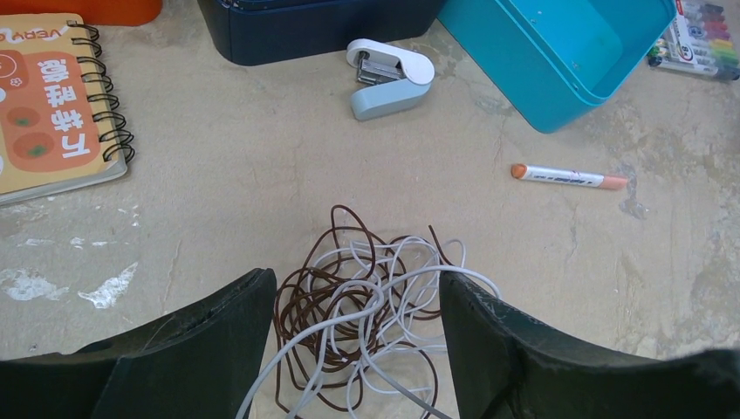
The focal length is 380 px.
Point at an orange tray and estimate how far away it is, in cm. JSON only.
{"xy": [119, 17], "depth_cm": 23.8}
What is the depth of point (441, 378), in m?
0.258
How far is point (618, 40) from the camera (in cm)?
40.7
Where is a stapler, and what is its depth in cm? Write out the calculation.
Location: (393, 69)
Opposite edges: (357, 80), (434, 72)
Span in the image = √((434 - 357)² + (80 - 72)²) = 77 px
True span ≈ 5.8 cm
Distance = focal length · true span / span in the image = 380 · 5.8 / 77 = 28.6 cm
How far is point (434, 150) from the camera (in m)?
0.300
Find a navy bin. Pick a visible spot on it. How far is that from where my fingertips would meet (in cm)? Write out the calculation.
Where the fingertips would meet: pixel (355, 276), depth ≈ 14.8 cm
Navy bin: pixel (265, 30), depth ≈ 23.8 cm
Ahead = object depth - fingertip depth = 23.8 - 14.8 = 9.0 cm
Right of the fingertips ≈ -6.2 cm
Down from the fingertips ≈ -14.1 cm
Total distance = √(ahead² + right² + down²) = √(9.0² + (-6.2)² + (-14.1)²) = 17.8 cm
